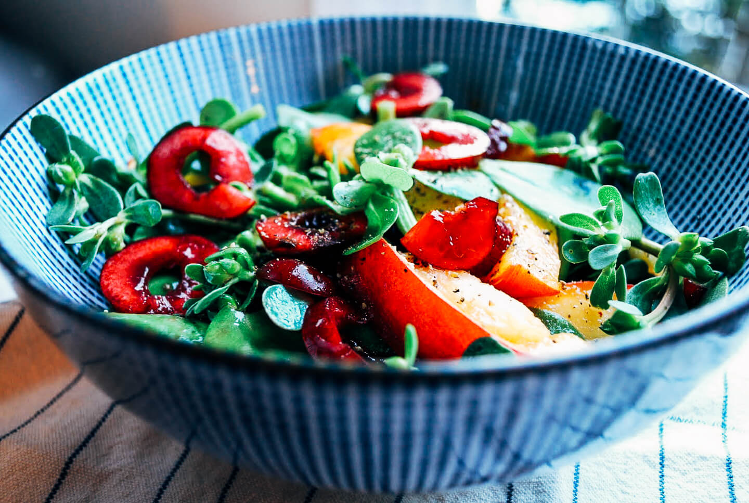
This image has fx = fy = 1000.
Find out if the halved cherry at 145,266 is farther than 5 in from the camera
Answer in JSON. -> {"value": true}
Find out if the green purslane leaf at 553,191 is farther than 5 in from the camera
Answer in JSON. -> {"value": true}
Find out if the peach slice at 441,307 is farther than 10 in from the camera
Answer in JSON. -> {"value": false}
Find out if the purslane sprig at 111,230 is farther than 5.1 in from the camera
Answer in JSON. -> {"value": true}
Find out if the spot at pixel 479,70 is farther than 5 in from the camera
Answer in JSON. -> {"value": true}
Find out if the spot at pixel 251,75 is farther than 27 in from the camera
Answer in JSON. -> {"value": false}
